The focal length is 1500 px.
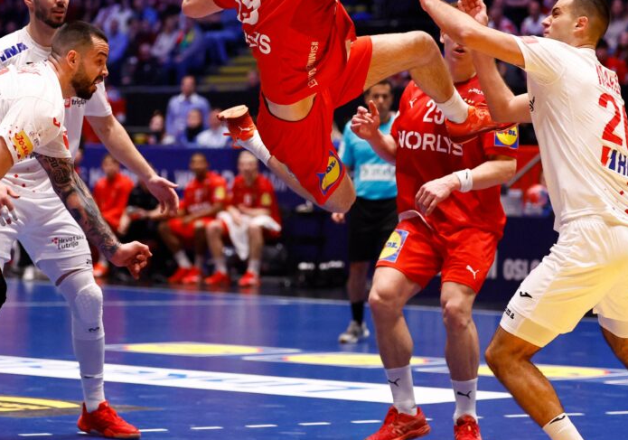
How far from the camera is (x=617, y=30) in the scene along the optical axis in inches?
801

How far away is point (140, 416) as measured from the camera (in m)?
8.73

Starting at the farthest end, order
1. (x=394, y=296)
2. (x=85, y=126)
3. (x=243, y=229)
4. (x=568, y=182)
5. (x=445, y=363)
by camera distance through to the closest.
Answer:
(x=85, y=126) → (x=243, y=229) → (x=445, y=363) → (x=394, y=296) → (x=568, y=182)

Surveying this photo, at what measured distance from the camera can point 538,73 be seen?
664cm

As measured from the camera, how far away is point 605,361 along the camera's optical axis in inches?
472

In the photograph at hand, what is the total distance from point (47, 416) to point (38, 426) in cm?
38

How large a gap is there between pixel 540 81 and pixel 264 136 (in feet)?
4.90

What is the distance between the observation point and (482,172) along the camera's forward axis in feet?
25.6

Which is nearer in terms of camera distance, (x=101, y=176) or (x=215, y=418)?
(x=215, y=418)

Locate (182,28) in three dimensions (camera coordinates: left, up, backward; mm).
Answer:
(2411, 3500, -27432)

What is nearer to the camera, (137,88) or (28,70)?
(28,70)

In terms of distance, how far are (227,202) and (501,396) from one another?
10.4 m

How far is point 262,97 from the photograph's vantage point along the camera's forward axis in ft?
24.4

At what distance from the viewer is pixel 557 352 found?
12617 millimetres

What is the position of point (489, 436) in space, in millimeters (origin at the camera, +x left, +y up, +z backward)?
(-958, -1184, -8230)

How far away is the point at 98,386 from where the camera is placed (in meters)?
8.02

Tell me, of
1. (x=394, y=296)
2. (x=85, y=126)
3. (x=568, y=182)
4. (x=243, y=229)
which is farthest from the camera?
(x=85, y=126)

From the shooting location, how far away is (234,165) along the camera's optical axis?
20.4 metres

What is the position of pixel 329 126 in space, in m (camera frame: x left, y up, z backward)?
(-0.08, 0.47, -7.48)

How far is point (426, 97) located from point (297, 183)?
1063 mm

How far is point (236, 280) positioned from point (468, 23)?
13908 mm

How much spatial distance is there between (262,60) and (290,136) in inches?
16.7

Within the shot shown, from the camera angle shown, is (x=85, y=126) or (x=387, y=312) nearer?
(x=387, y=312)
